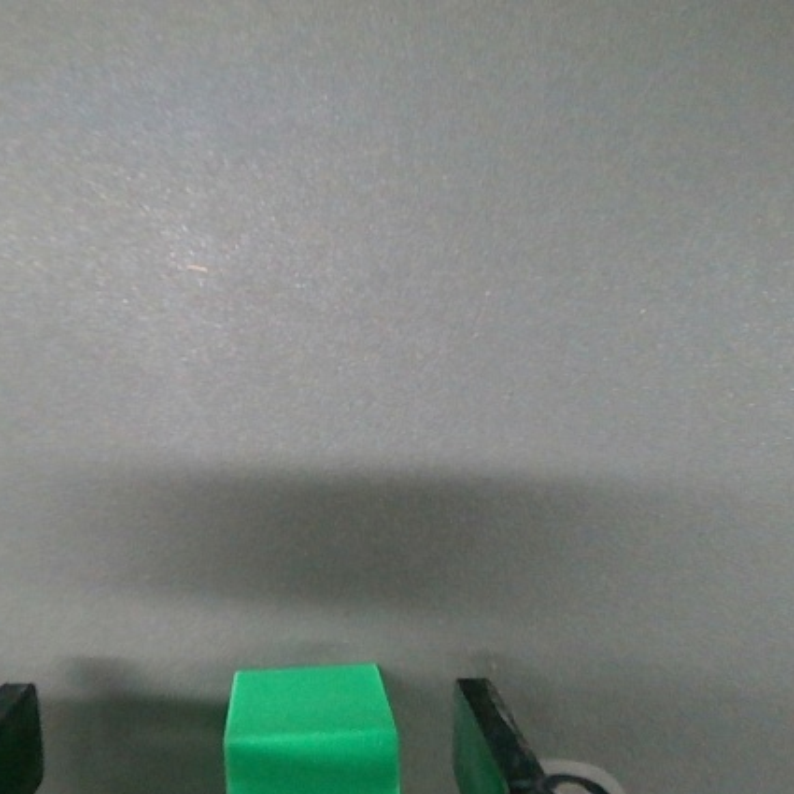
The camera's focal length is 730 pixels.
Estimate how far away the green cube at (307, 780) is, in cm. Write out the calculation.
Real span ≈ 3.5 cm
Edge pixels: (226, 785), (400, 775)
Span in pixels = √((400 − 226)² + (785 − 775)²) = 174 px
Depth = focal length × real span / span in pixels = 730 × 3.5 / 174 = 14.7 cm
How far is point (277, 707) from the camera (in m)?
0.16
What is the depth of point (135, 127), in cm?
16.4
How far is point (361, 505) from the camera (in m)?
0.17
